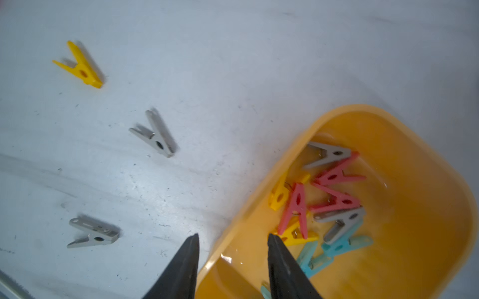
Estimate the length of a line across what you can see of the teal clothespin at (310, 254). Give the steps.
Real span ≈ 3.3 cm
Opposite edges: (304, 245), (321, 269)
Apparent span = √((321 − 304)² + (269 − 245)²) = 29 px
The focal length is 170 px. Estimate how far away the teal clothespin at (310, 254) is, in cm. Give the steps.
Depth = focal length × real span / apparent span = 170 × 3.3 / 29 = 19.3 cm
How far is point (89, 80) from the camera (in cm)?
19.1
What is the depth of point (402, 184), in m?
0.182
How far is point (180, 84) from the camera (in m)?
0.202
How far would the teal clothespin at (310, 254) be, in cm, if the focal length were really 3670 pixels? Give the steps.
Depth = focal length × real span / apparent span = 3670 × 3.3 / 29 = 417.6 cm
